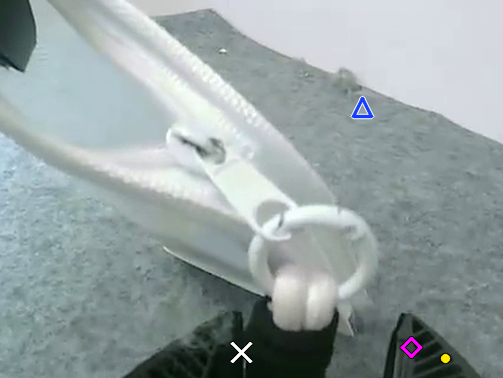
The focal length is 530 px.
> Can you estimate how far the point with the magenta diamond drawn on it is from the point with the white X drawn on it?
~37 millimeters
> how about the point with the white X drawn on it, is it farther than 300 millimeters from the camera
no
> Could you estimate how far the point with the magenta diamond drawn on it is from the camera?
~110 millimeters
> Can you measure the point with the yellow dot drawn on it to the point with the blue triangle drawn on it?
~435 millimeters
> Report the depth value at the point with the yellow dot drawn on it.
~105 millimeters
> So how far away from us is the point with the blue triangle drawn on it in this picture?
~520 millimeters
